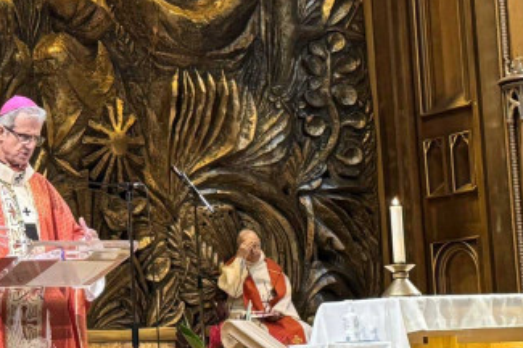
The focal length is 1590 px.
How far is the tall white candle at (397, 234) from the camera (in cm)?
801.6
